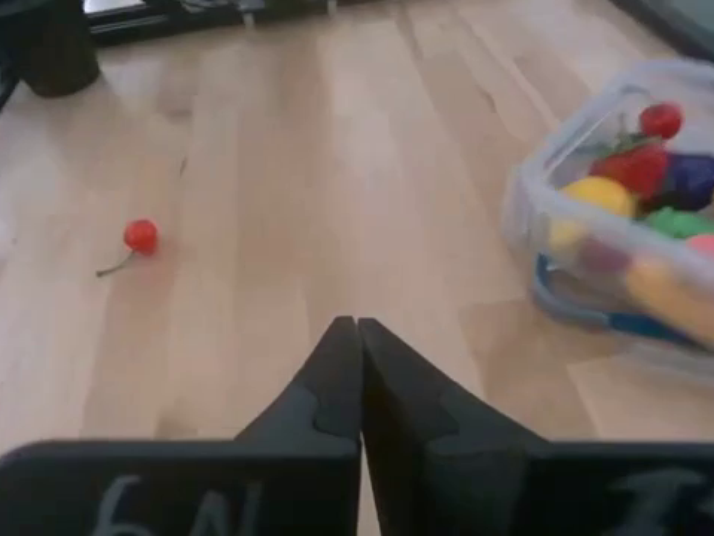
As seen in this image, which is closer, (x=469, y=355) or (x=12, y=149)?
(x=469, y=355)

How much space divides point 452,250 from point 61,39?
0.484 m

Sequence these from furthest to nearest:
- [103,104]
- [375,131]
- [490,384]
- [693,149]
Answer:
[103,104]
[375,131]
[693,149]
[490,384]

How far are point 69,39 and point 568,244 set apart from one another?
54.9cm

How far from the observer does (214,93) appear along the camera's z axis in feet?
1.710

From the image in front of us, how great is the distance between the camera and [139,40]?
0.623 meters

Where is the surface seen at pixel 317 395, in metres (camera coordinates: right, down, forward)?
(-0.006, 0.018, 0.067)

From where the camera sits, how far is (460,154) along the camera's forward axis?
0.419 metres

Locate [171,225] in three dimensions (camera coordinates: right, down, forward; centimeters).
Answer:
(-15.3, -3.5, 38.5)

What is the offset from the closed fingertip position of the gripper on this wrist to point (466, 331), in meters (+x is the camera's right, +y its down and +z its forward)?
(0.066, 0.021, 0.198)

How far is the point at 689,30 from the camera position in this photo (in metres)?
0.493

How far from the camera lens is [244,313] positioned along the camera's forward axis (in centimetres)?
32.4

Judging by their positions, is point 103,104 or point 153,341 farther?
point 103,104

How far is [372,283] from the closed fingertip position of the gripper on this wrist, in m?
0.227

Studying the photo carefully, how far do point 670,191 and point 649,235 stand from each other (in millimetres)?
105

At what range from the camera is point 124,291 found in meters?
0.343

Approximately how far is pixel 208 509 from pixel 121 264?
1.213 ft

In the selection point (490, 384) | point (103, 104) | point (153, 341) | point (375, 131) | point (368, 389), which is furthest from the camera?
point (103, 104)

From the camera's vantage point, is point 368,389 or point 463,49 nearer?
point 368,389

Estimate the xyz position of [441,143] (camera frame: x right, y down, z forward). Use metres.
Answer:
(0.073, -0.109, 0.431)

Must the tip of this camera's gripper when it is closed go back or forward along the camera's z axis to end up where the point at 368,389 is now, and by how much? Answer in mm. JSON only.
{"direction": "back", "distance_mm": 23}

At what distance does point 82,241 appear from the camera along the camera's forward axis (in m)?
0.379

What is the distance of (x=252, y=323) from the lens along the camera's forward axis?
0.319 m

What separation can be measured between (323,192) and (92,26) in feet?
1.524

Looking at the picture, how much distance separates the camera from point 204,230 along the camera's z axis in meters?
0.380

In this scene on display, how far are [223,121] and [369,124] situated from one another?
150mm

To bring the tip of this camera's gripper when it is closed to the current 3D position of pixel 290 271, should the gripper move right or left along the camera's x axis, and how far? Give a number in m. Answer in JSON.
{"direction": "left", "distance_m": 0.050}
